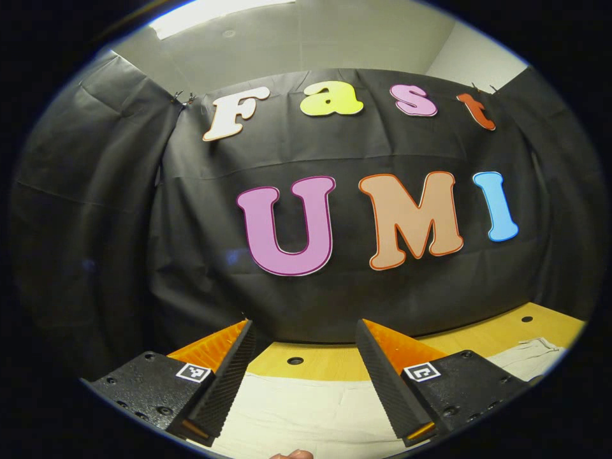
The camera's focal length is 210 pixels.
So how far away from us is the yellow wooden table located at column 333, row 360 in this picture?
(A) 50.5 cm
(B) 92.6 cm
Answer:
A
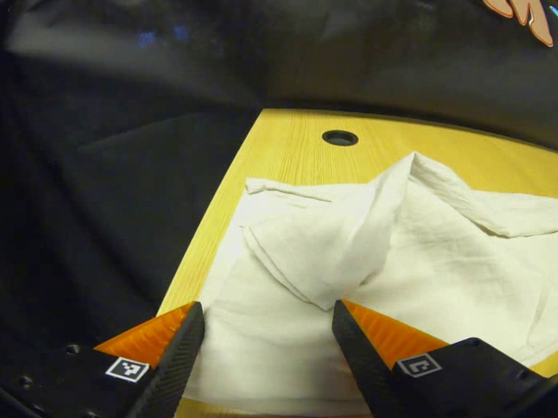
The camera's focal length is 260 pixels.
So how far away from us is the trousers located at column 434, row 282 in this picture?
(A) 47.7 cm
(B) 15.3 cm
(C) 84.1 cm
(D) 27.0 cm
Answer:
B
